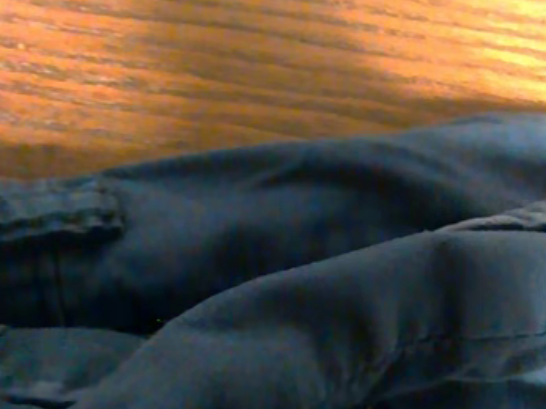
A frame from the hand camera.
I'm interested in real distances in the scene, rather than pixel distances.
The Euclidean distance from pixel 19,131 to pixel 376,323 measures 3.4 inches.
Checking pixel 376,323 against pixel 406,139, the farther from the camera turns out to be pixel 406,139.
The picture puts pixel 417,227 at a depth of 4.9 inches.
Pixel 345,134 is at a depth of 5.0 inches.
